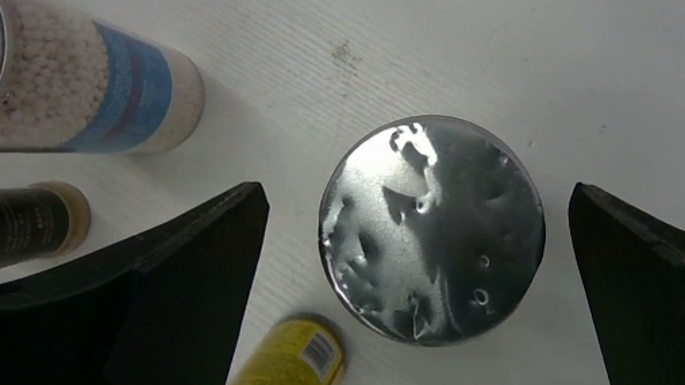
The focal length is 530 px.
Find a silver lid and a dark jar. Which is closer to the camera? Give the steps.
Silver lid: pixel (431, 249), depth ≈ 12.9 cm
Dark jar: pixel (27, 223), depth ≈ 23.9 cm
Comparison: 12.9 < 23.9
Closer: silver lid
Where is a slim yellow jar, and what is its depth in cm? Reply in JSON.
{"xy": [277, 381], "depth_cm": 20.2}
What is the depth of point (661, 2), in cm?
28.1
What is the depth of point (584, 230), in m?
0.13
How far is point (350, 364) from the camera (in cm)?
27.3
